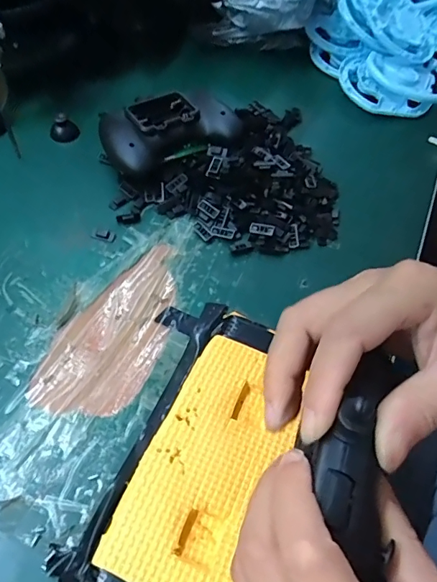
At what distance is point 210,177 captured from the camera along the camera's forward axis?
15.65 inches

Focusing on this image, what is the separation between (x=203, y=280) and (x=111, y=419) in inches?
4.87

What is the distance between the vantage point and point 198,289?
1.140ft

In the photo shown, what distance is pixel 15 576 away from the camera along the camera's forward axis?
236mm

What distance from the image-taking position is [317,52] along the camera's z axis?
53.6cm

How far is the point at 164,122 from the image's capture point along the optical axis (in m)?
0.400

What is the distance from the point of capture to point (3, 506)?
255 mm

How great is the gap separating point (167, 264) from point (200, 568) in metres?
0.210

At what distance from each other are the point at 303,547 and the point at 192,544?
0.381ft

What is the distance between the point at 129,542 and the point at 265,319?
172 millimetres

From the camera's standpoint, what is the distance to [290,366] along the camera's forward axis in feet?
0.648

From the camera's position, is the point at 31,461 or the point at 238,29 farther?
the point at 238,29

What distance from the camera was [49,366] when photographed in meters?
0.306

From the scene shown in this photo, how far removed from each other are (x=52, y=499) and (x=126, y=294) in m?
0.145

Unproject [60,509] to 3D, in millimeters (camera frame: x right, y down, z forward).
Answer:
(-89, 123, 256)

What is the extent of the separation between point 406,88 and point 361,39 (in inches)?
3.12

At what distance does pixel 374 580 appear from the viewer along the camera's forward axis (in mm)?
181

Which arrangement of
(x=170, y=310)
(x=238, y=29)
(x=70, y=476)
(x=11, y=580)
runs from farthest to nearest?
(x=238, y=29) → (x=170, y=310) → (x=70, y=476) → (x=11, y=580)

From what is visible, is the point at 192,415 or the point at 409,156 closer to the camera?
the point at 192,415

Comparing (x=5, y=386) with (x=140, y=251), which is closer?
(x=5, y=386)

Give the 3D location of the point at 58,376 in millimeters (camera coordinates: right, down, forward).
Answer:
(-106, 56, 302)

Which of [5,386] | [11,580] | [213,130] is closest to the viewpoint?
[11,580]

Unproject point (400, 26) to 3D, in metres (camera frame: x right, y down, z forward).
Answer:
(0.204, -0.297, 0.512)
